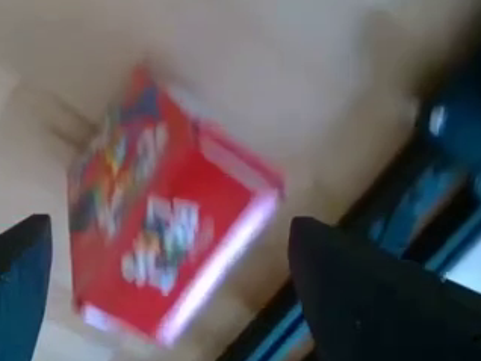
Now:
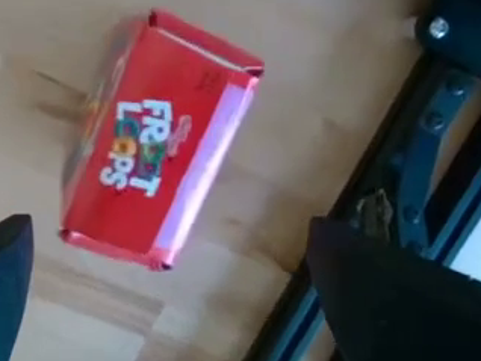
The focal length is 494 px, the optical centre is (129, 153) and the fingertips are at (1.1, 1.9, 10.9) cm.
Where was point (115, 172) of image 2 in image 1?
[136, 263]
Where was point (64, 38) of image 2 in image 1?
[83, 68]
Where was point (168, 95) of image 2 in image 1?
[197, 197]
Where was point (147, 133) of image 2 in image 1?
[172, 233]
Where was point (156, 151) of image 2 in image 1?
[177, 251]
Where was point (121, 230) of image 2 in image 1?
[134, 312]
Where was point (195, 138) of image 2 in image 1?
[214, 242]
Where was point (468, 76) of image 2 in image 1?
[452, 165]
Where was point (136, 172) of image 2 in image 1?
[155, 265]
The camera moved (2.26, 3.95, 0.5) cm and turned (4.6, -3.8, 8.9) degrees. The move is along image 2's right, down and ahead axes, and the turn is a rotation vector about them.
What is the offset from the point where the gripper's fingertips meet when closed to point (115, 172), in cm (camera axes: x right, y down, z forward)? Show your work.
Match in image 1: (136, 263)
Lens distortion: small
Corrected for the turn = (136, 263) rotated by (-4.6, 3.8, -8.9) degrees = (190, 301)
Parallax in y = 301 - 172 = 129 px
Pixels from centre = 301 - 153 = 148 px
Depth = (focal length * move down - pixels from centre * move ahead) / parallax = (494 * 3.95 - 148 * 0.5) / 129 = (1951.3 - 74) / 129 = 1877.3 / 129 = 14.6 cm
Right of the camera = (x - centre x) * depth / focal length = (115 - 129) * 14.6 / 494 = -0.4 cm
Down from the camera = (y - centre y) * depth / focal length = (172 - 153) * 14.6 / 494 = 0.6 cm
From the fingertips = (right, down, depth) - fingertips = (-0.4, 0.6, 14.6) - (1.1, 1.9, 10.9) = (-1.5, -1.3, 3.7) cm
Between the fingers? no
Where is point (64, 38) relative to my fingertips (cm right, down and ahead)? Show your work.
Match in image 1: (83, 68)
Lens distortion: small
Corrected for the turn = (83, 68) rotated by (-4.6, 3.8, -8.9) degrees = (107, 114)
Parallax in y = 114 - 38 = 76 px
Pixels from centre = 114 - 153 = -39 px
Depth = (focal length * move down - pixels from centre * move ahead) / parallax = (494 * 3.95 - (-39) * 0.5) / 76 = (1951.3 - (-19.5)) / 76 = 1970.8 / 76 = 25.9 cm
Right of the camera = (x - centre x) * depth / focal length = (64 - 129) * 25.9 / 494 = -3.4 cm
Down from the camera = (y - centre y) * depth / focal length = (38 - 153) * 25.9 / 494 = -6.0 cm
From the fingertips = (right, down, depth) - fingertips = (-3.4, -6.0, 25.9) - (1.1, 1.9, 10.9) = (-4.5, -7.9, 15.0) cm
Between the fingers? no
